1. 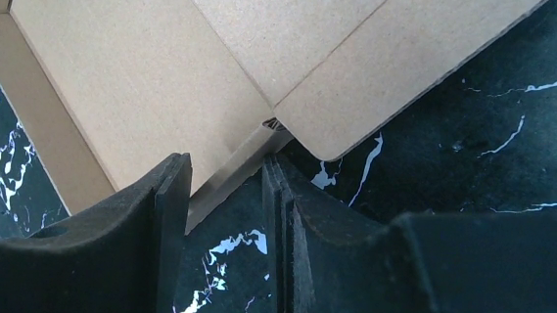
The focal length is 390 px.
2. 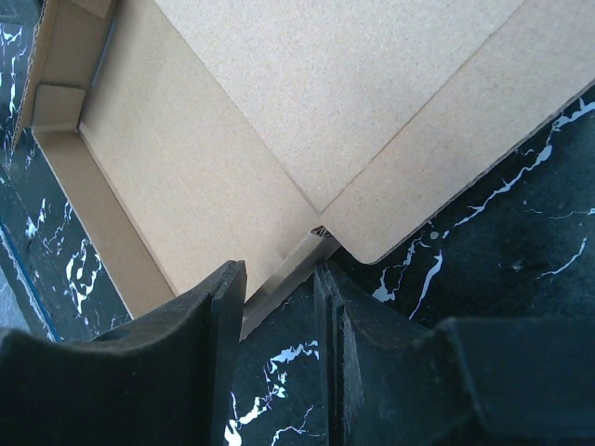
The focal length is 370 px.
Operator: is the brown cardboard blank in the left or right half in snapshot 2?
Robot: Right.
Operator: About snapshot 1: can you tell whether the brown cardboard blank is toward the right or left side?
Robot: Left.
